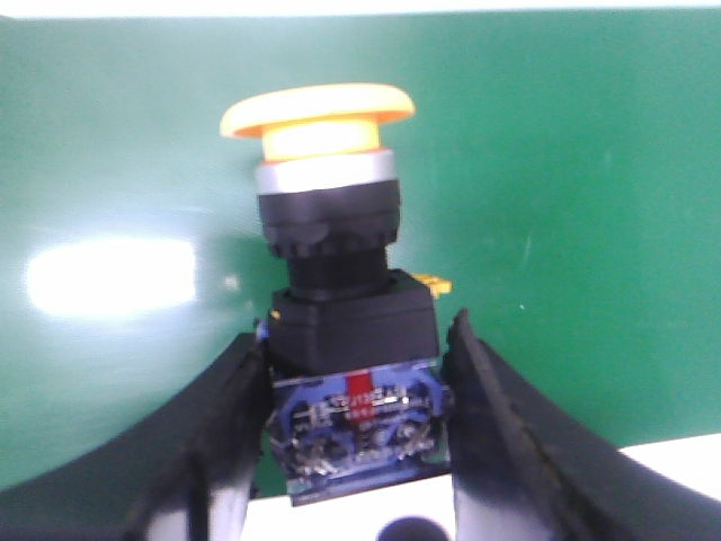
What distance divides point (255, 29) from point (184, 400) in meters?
0.12

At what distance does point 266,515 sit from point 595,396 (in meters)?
0.12

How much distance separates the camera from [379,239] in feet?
0.35

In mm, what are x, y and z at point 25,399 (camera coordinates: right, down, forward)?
(-98, 45, 162)

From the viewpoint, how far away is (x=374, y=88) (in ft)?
0.33

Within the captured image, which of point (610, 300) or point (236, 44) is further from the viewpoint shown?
point (610, 300)

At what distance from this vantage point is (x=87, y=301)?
16.4cm

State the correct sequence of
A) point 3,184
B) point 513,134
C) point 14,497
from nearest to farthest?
point 14,497
point 3,184
point 513,134

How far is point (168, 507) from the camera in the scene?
2.58 inches

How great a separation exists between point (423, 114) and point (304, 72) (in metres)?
0.04

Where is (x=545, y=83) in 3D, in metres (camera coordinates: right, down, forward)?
(0.062, -0.054, 0.186)

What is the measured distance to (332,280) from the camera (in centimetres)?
10.6

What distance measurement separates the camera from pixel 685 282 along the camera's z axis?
0.20 metres

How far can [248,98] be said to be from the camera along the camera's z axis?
0.17 m

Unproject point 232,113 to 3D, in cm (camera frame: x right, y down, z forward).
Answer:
(-2.5, -2.5, 10.6)

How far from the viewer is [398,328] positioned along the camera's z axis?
4.20 inches

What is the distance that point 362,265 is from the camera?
107 millimetres

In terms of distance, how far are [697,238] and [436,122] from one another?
103 millimetres

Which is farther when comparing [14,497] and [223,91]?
[223,91]

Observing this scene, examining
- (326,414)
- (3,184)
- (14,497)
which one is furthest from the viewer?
(3,184)

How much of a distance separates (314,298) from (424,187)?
0.08m

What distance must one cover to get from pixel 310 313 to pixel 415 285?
2.2cm
